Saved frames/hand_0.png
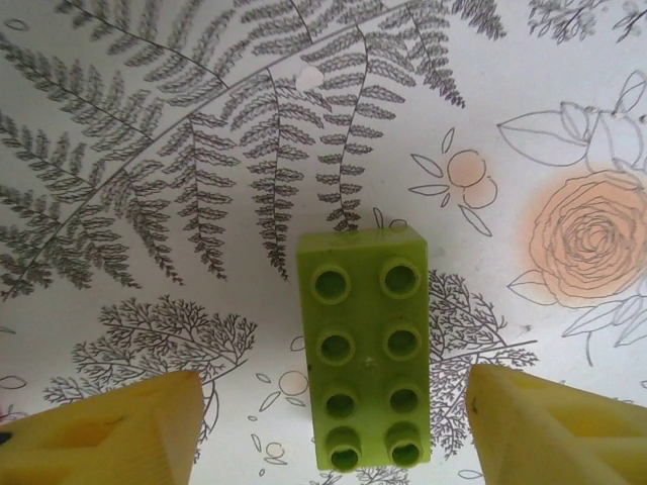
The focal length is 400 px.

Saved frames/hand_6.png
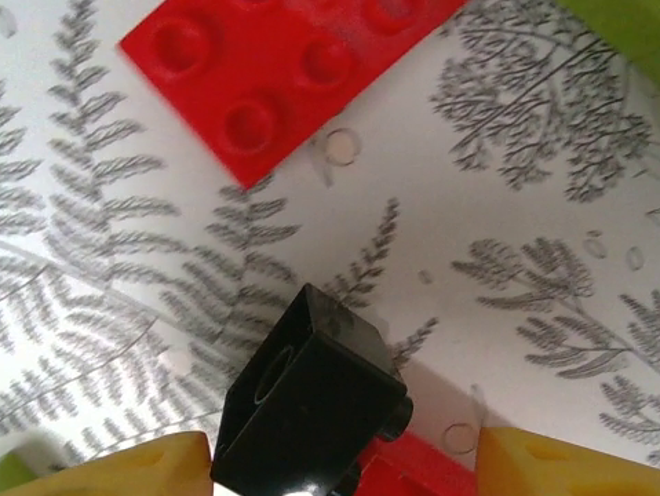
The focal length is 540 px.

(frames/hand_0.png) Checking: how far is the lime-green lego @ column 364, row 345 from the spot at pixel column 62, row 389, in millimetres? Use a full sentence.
The segment joining the lime-green lego @ column 364, row 345 and the spot at pixel column 62, row 389 has a length of 98 millimeters.

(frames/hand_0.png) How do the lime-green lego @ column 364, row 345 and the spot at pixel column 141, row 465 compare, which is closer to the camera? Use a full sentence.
For the lime-green lego @ column 364, row 345 versus the spot at pixel column 141, row 465, closer to the camera is the spot at pixel column 141, row 465.

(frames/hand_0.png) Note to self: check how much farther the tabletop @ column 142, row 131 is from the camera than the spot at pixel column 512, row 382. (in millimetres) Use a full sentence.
Seen from the camera, the tabletop @ column 142, row 131 lies further off than the spot at pixel column 512, row 382 by about 25 millimeters.

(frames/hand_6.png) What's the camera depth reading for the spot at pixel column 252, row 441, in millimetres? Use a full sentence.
From where the picture was taken, the spot at pixel column 252, row 441 is about 84 millimeters away.

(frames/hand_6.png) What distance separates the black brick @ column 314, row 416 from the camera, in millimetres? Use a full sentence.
The camera's distance to the black brick @ column 314, row 416 comes out to 84 millimeters.

